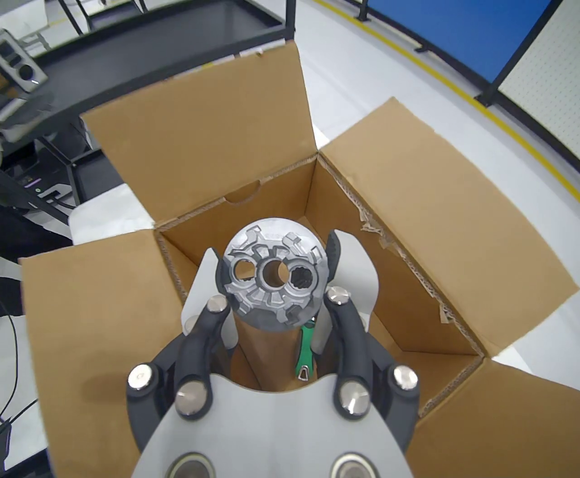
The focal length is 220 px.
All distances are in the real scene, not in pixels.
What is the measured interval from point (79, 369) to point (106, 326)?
0.035 m

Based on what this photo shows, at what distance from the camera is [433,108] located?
4.771 ft

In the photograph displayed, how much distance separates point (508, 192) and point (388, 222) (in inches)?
62.94

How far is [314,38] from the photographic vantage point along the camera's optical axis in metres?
1.756

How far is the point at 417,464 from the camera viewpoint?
163mm

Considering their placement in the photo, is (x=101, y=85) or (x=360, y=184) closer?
(x=360, y=184)

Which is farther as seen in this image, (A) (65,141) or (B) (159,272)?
(A) (65,141)

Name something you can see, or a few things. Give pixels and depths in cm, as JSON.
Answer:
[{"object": "round grey metal disc", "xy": [272, 290], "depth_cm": 11.1}, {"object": "box", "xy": [208, 121], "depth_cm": 22.3}]

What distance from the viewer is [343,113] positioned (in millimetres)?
1406

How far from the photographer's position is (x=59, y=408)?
0.146m

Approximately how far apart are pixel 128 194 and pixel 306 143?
39.2 cm

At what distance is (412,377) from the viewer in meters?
0.065

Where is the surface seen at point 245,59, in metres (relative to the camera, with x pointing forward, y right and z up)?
(0.214, -0.039, 0.191)

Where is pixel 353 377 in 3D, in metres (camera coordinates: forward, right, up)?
(0.062, 0.020, -0.038)

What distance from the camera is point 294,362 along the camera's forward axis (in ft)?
1.095

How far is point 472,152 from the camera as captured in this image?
4.321 ft

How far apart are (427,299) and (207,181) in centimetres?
27.6

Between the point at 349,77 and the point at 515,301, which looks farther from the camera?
the point at 349,77
